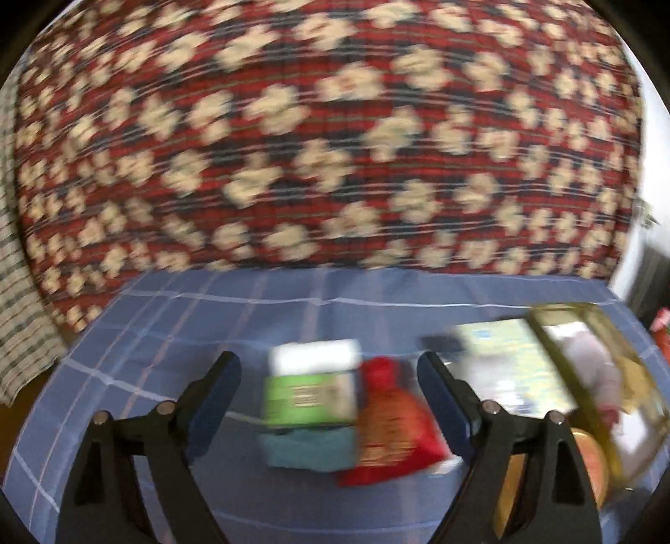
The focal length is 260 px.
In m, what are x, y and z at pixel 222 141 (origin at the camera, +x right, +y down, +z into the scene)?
(-0.146, -0.202, 0.293)

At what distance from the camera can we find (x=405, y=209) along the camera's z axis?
0.36 m

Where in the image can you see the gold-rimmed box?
[594,334]

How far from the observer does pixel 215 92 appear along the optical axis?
0.825 feet

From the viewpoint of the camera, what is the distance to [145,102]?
9.48 inches

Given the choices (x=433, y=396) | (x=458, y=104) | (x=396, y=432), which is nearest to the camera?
(x=433, y=396)

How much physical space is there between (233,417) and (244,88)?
1.270ft

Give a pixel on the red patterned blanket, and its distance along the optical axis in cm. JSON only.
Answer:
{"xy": [327, 138], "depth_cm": 29.8}

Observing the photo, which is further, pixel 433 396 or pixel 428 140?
pixel 428 140

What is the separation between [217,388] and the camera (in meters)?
0.08

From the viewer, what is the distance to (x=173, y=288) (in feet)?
1.26

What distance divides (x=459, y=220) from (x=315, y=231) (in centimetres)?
23.8

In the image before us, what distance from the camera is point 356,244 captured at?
400 millimetres

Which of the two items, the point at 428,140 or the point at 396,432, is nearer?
the point at 396,432

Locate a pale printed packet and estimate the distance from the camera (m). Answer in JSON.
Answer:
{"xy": [507, 368], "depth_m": 0.156}

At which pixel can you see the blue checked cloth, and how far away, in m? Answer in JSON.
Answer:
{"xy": [167, 327], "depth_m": 0.298}

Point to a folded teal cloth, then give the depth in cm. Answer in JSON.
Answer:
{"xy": [307, 453], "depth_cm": 15.4}

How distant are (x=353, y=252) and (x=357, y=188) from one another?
107mm

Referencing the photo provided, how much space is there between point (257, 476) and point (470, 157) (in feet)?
1.53

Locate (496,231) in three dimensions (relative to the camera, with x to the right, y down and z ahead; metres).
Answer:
(0.310, -0.100, 0.389)

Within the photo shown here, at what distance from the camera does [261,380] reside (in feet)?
0.77

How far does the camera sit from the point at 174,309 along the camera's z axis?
13.11 inches
